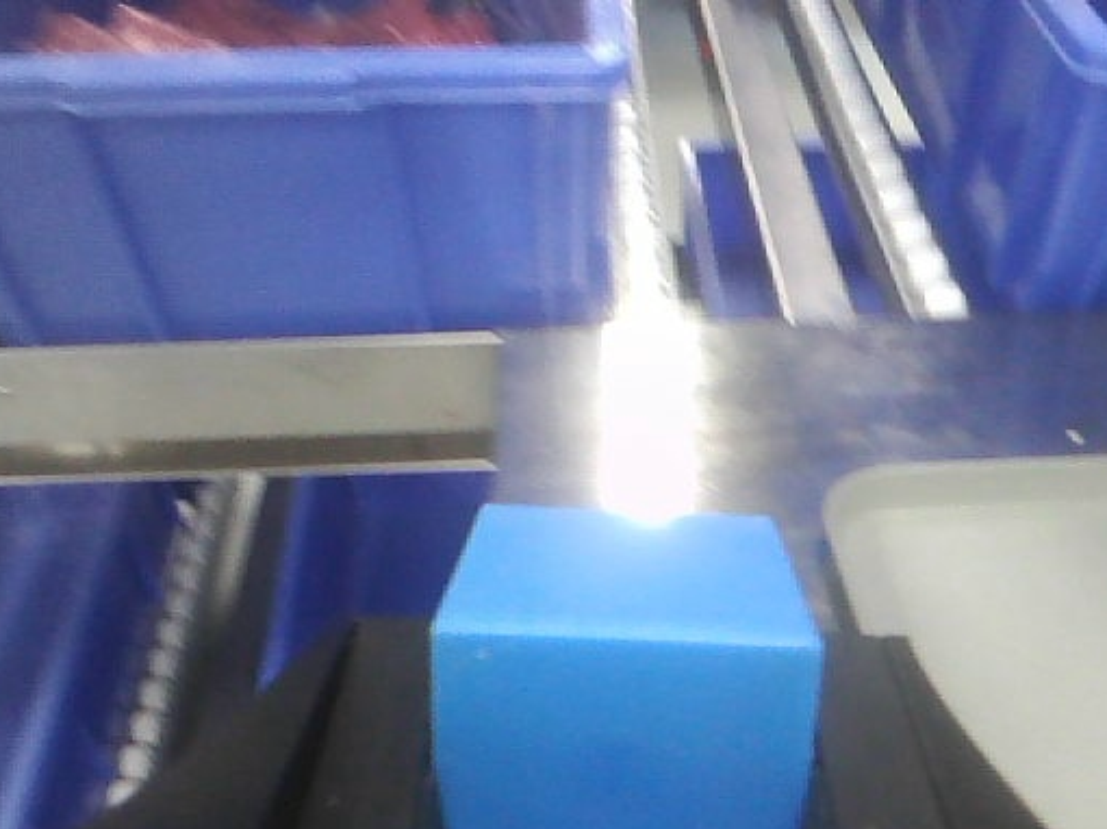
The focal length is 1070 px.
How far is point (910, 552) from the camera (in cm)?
39.8
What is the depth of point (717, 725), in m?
0.098
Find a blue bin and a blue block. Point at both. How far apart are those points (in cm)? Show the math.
Blue bin: pixel (350, 189), depth ≈ 49.2 cm
Blue block: pixel (630, 667), depth ≈ 9.6 cm
Gap in the image plane ≈ 18.4 cm
Depth gap = 49.2 - 9.6 = 39.6 cm
Distance = √(gap in the image plane² + depth gap²) = √(18.4² + 39.6²) = 43.7 cm
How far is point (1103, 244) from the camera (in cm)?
54.6
